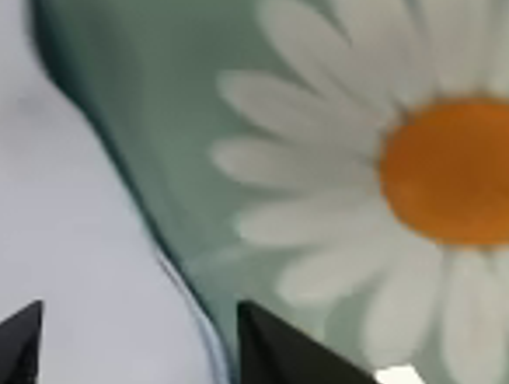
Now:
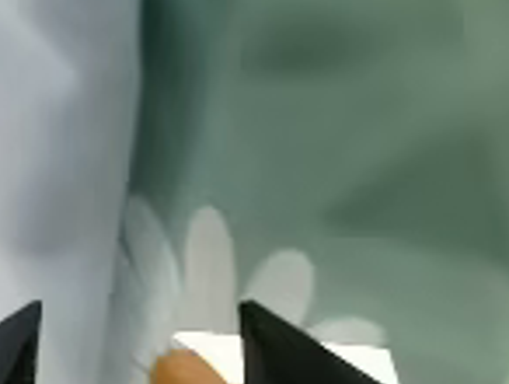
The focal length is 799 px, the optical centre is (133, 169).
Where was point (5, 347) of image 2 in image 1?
on the gripper
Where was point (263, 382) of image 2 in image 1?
on the gripper
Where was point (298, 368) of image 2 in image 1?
on the gripper
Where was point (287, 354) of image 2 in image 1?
on the gripper
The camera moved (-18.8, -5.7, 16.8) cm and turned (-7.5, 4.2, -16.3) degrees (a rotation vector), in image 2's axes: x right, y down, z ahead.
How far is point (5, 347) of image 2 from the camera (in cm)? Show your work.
Match in image 1: it moves with the camera, so can't triangulate
Depth ≈ 16.2 cm
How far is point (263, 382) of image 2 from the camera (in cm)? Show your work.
Match in image 1: it moves with the camera, so can't triangulate
Depth ≈ 17.3 cm
